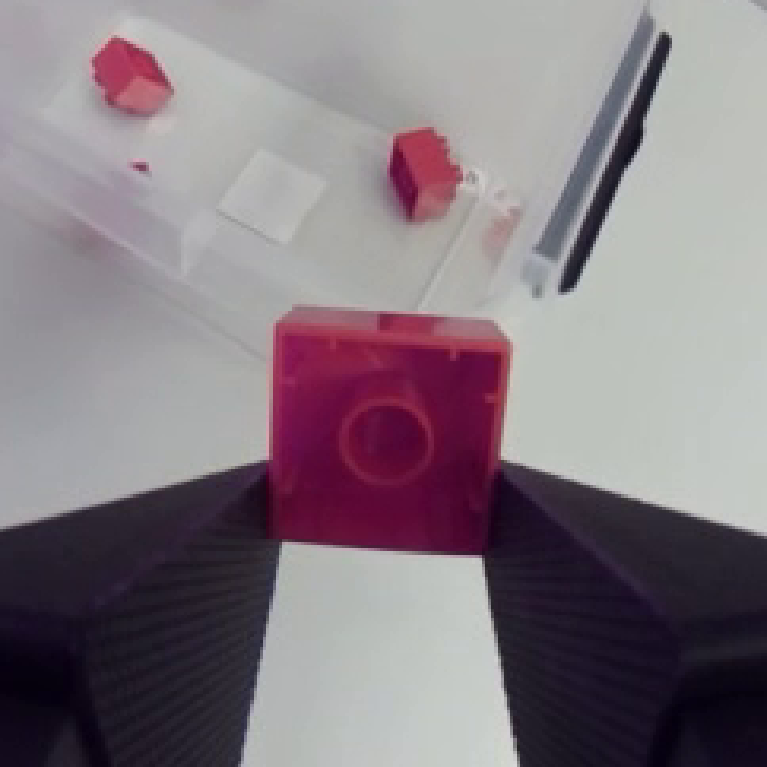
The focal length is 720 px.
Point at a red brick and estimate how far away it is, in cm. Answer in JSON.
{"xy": [391, 426], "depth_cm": 9.3}
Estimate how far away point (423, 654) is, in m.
0.274
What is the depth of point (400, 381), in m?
0.092
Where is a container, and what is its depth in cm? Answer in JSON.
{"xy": [625, 55], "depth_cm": 19.7}
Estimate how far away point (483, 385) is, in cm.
9.1
